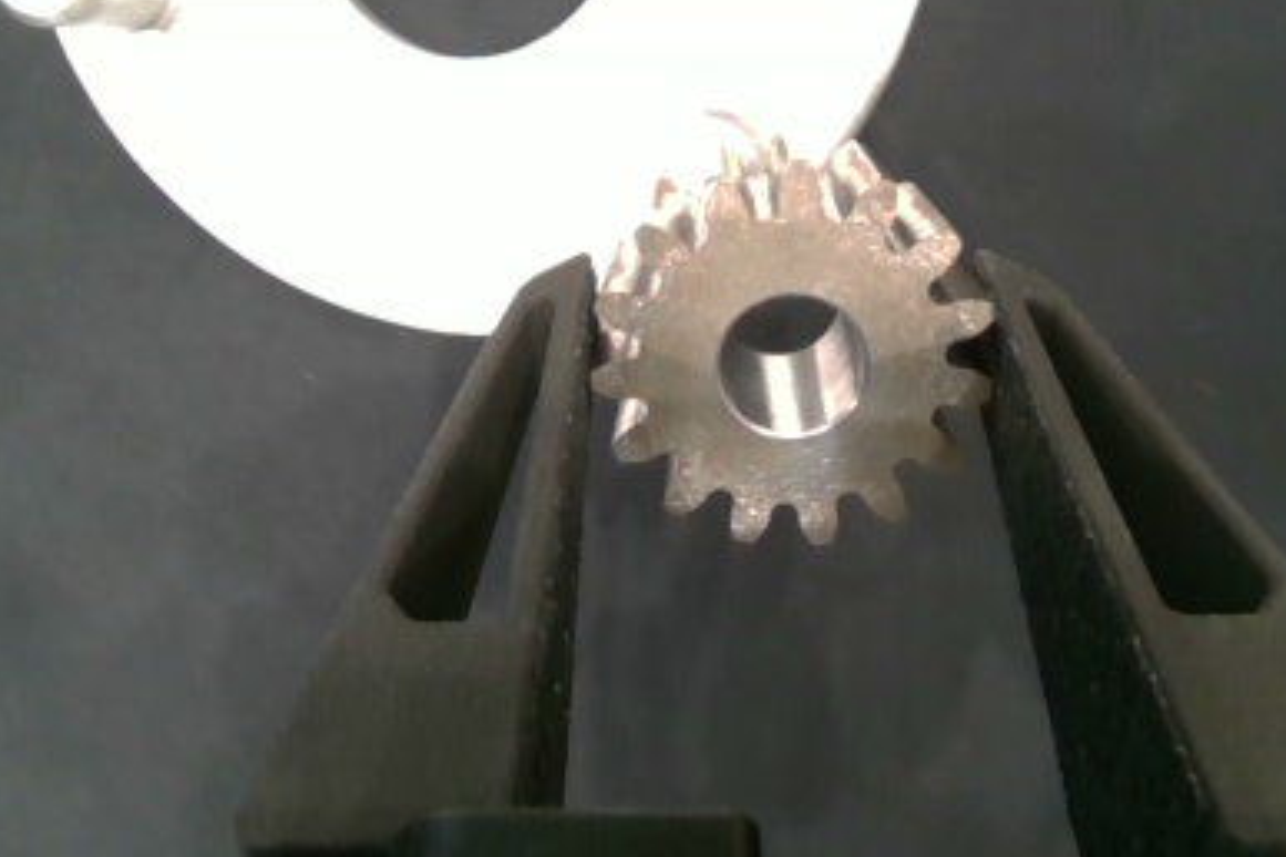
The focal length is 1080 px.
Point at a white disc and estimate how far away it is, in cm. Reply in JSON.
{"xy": [403, 171], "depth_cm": 17.4}
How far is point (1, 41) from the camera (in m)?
0.178
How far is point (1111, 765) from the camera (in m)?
0.078
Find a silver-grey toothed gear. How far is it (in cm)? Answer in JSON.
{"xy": [779, 373], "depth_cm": 11.9}
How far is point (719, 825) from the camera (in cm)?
5.9
